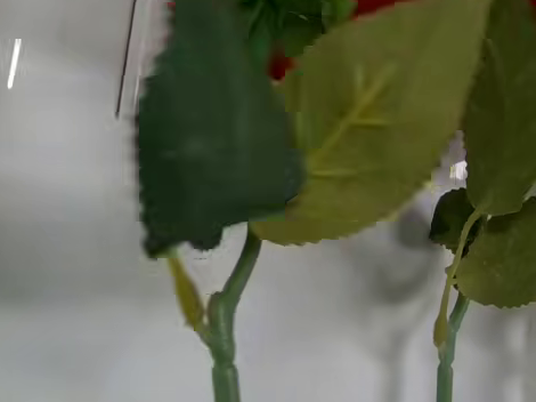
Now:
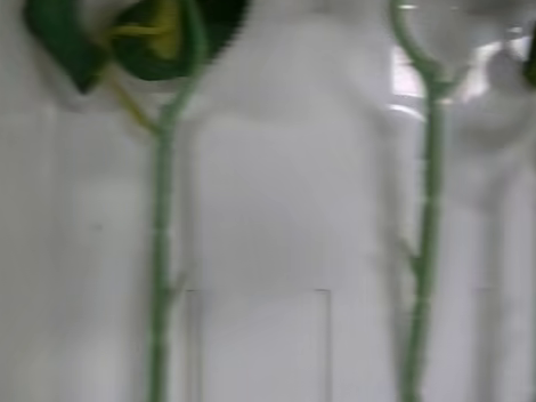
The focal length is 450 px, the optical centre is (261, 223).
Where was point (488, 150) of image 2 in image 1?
[391, 301]
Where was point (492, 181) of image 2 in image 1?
[391, 331]
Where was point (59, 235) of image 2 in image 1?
out of view
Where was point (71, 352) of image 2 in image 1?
out of view
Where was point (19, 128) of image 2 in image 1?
out of view
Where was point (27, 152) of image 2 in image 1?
out of view
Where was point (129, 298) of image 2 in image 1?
out of view
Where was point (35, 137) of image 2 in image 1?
out of view
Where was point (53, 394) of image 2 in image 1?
out of view
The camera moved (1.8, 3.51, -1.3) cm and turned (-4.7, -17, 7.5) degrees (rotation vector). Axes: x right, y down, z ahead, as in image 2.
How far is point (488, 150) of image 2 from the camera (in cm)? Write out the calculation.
Same point in image 1: (391, 301)
Lens distortion: small
Corrected for the turn = (391, 301) rotated by (4.7, 17, -7.5) degrees = (560, 242)
Parallax in y = 242 − 150 = 92 px
Pixels from centre = 242 − 223 = 19 px
Depth = (focal length × move down − pixels from centre × move ahead) ÷ parallax = (450 × 3.51 − 19 × (-1.3)) ÷ 92 = (1579.5 − (-24.7)) ÷ 92 = 1604.2 ÷ 92 = 17.4 cm
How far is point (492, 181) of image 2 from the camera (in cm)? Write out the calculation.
Same point in image 1: (391, 331)
Lens distortion: small
Corrected for the turn = (391, 331) rotated by (4.7, 17, -7.5) degrees = (564, 276)
Parallax in y = 276 − 181 = 95 px
Pixels from centre = 276 − 223 = 53 px
Depth = (focal length × move down − pixels from centre × move ahead) ÷ parallax = (450 × 3.51 − 53 × (-1.3)) ÷ 95 = (1579.5 − (-68.9)) ÷ 95 = 1648.4 ÷ 95 = 17.4 cm
